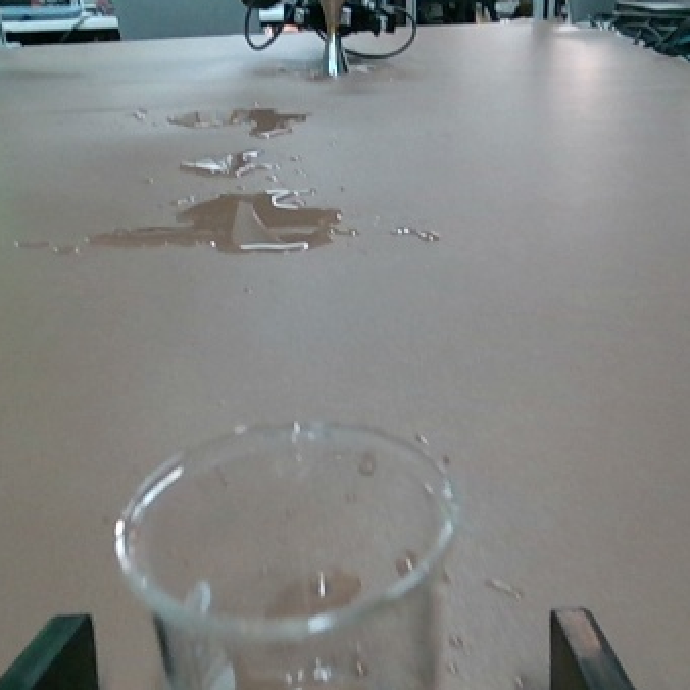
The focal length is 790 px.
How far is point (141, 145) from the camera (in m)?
0.66
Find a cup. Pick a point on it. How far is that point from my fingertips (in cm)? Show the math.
Where the fingertips would meet: pixel (326, 621), depth ≈ 16.4 cm
Cup: pixel (280, 550), depth ≈ 20.3 cm
Ahead = object depth - fingertip depth = 20.3 - 16.4 = 3.9 cm
Right of the fingertips ≈ -1.4 cm
Down from the fingertips ≈ -0.4 cm
Straight-line distance = √(ahead² + right² + down²) = √(3.9² + (-1.4)² + (-0.4)²) = 4.2 cm
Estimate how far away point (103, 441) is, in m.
0.25
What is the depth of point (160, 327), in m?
0.33
